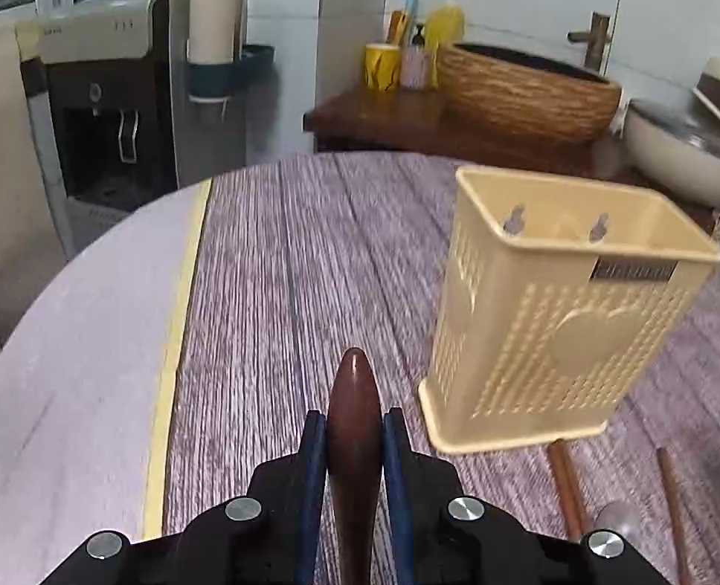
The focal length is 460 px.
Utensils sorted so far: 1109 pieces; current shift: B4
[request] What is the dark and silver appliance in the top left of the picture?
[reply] A water dispenser
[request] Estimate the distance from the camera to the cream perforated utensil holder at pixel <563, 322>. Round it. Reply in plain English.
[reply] The depth of the cream perforated utensil holder at pixel <563, 322> is 20 centimeters.
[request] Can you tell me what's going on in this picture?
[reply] A gripper holds a brown wooden utensil over a round table with a plastic holder on it, with a counter and a water dispenser behind.
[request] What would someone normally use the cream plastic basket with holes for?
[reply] It is normally used to hold and drain utensils such as spoons and chopsticks.
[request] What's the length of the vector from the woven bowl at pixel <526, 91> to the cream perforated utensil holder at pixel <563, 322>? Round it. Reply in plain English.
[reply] The woven bowl at pixel <526, 91> and the cream perforated utensil holder at pixel <563, 322> are 62 centimeters apart.
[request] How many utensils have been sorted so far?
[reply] 1109 pieces
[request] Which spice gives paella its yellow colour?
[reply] Saffron
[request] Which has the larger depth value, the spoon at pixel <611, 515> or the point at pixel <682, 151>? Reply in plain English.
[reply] Of the spoon at pixel <611, 515> and the point at pixel <682, 151>, the more distant from the viewpoint is the point at pixel <682, 151>.
